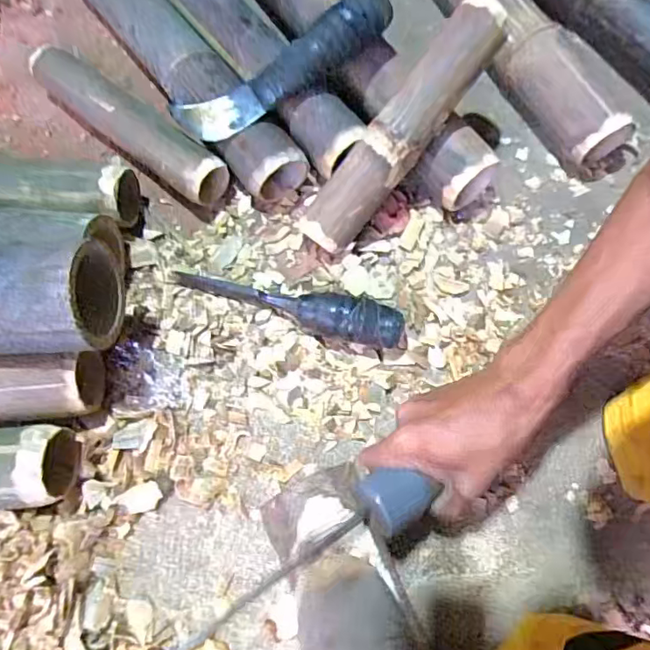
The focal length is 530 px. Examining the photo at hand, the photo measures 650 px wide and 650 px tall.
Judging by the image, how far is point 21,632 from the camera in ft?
1.192

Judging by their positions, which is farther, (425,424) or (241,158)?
(241,158)

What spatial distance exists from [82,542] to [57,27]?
1.678 feet

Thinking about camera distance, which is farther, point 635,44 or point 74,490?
point 635,44

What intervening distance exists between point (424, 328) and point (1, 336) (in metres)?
0.318

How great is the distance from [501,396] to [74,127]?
466 millimetres

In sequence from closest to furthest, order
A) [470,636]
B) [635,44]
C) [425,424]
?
[425,424] < [470,636] < [635,44]

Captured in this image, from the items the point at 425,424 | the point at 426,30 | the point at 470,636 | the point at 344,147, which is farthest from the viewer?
the point at 426,30

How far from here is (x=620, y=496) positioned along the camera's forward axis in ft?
1.367

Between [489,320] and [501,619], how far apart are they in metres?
0.233

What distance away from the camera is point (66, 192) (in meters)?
0.438

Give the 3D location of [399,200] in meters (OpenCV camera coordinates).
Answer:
(0.069, -0.116, 0.494)

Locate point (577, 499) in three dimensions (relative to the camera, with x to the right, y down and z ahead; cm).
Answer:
(19.8, 13.7, 41.8)

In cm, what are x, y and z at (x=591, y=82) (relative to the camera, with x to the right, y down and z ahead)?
(23.8, -21.6, 47.6)

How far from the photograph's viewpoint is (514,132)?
519mm

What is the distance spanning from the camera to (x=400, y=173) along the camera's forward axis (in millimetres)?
440

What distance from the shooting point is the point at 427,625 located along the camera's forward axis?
38.7 cm

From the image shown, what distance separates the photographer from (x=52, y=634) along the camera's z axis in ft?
1.201

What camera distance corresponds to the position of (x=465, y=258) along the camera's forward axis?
1.584ft

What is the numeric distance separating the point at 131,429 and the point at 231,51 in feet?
1.159

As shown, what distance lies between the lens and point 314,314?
1.440 ft

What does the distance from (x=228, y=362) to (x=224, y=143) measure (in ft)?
0.622

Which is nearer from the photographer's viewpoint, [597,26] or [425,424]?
[425,424]
